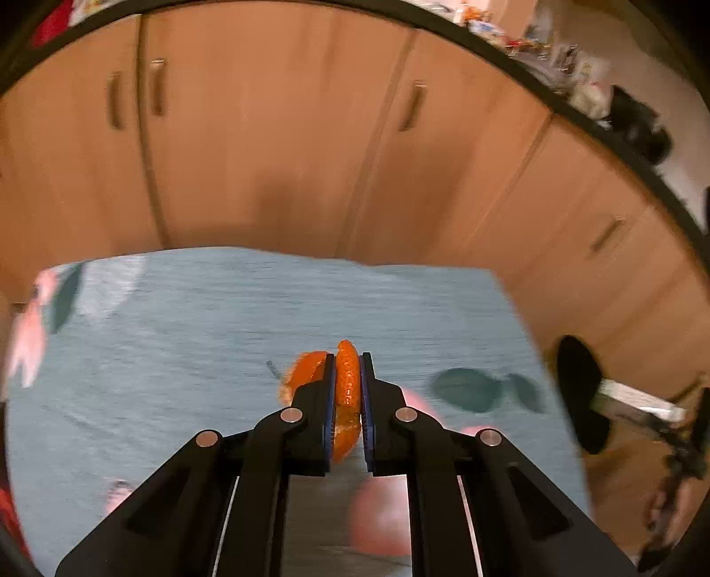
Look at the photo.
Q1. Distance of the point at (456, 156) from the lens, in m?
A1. 0.497 meters.

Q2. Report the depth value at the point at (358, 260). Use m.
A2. 0.718 meters.

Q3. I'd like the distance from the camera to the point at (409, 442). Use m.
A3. 0.070 meters.

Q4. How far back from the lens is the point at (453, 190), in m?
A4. 0.579 meters.

